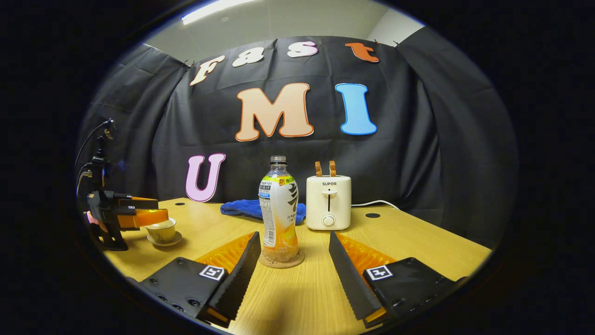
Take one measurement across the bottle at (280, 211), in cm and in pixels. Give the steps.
Physical size ≈ 5.5 cm
Endpoints: (261, 212), (296, 211)
Apparent size = √((296 - 261)² + (212 - 211)²) = 35 px
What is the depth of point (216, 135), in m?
0.748
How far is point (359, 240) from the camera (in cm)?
31.4
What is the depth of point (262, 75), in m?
0.700
